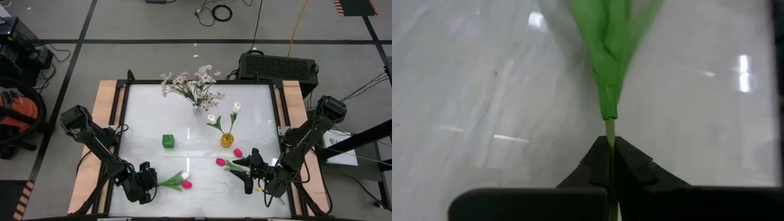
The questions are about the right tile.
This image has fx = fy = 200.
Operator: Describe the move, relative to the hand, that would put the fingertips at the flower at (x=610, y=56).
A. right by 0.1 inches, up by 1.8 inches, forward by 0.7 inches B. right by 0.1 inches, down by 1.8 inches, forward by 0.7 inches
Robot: A
